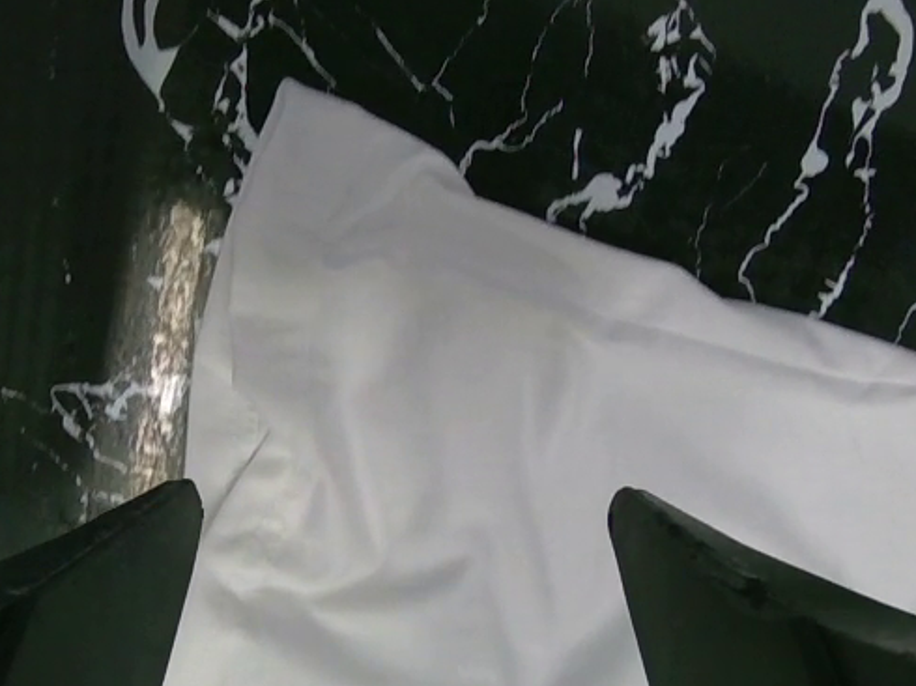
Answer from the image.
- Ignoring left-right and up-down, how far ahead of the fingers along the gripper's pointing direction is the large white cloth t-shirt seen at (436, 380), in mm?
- 57 mm
